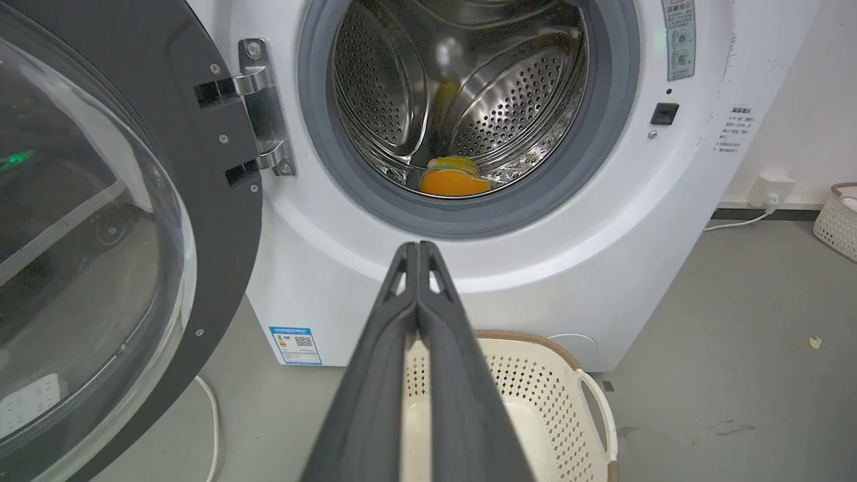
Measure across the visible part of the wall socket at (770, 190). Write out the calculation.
Physical size ≈ 10.5 cm
Opposite edges: (762, 207), (779, 174)
Size in the image = √((779 − 762)² + (207 − 174)²) = 37 px
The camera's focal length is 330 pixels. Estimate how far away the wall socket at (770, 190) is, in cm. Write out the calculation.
Depth = focal length × physical size ÷ size in the image = 330 × 10.5 ÷ 37 = 93.6 cm
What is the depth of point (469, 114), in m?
0.736
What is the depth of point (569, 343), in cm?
52.8
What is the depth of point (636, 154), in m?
0.357
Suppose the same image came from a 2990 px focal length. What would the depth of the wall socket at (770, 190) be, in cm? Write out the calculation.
Depth = focal length × physical size ÷ size in the image = 2990 × 10.5 ÷ 37 = 848.5 cm
